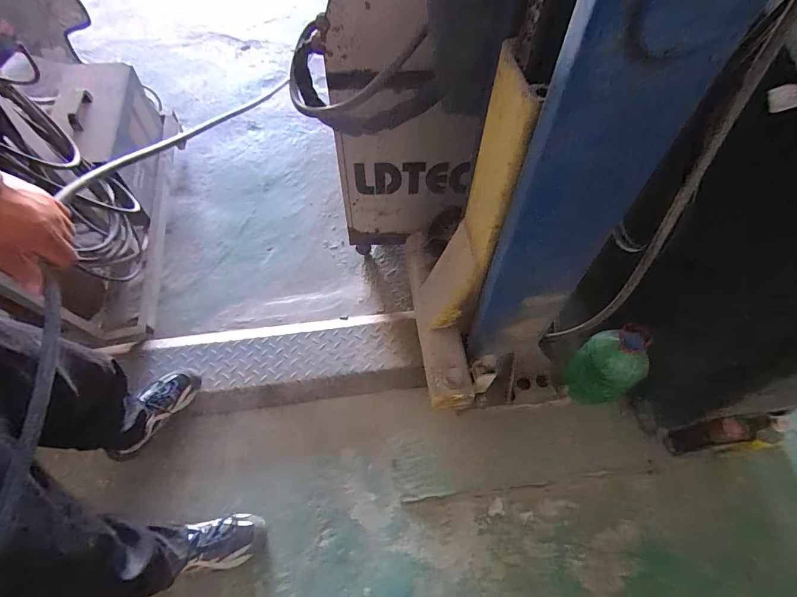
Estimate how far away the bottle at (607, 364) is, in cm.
110.3
